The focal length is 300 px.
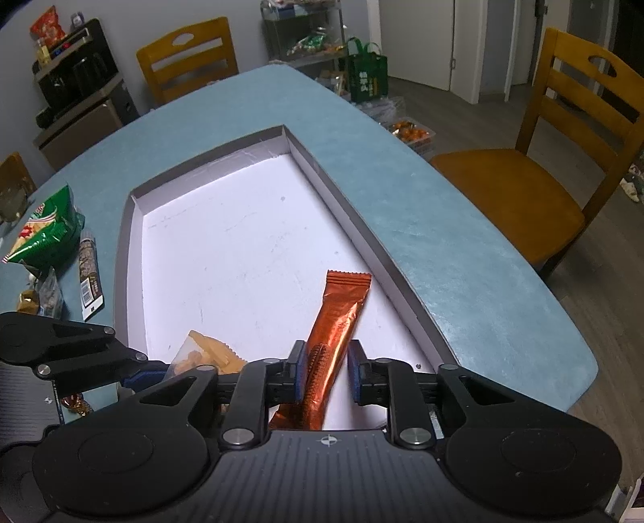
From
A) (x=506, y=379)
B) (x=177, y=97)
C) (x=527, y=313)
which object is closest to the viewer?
(x=506, y=379)

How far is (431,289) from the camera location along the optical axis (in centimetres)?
20.1

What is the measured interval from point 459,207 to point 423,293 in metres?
0.096

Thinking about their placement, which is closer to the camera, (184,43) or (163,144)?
(163,144)

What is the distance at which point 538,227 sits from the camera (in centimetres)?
61.8

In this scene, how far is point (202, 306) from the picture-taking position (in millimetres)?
213

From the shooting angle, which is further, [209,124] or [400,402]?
[209,124]

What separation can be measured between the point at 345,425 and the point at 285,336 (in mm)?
69

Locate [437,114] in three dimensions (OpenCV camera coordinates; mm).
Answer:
(746, -1116, 1741)

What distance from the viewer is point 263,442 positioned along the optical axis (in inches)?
2.14

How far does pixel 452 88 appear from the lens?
193.0cm

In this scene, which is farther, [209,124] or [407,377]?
[209,124]

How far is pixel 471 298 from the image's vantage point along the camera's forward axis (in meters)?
0.193

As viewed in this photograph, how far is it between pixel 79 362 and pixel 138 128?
0.588 meters

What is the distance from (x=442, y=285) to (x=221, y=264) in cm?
17.2

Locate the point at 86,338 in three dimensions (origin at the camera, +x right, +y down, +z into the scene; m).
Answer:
(-0.136, 0.035, 0.123)

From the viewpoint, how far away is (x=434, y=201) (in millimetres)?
248

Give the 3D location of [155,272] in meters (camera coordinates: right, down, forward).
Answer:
(-0.159, -0.003, 0.239)

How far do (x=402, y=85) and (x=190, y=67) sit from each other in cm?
180.5

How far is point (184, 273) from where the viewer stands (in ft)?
0.767

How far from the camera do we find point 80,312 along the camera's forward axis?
230 millimetres

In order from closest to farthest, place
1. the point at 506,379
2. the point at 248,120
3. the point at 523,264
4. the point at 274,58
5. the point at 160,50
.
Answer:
the point at 506,379 < the point at 523,264 < the point at 248,120 < the point at 160,50 < the point at 274,58

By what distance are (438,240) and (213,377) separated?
0.196 meters
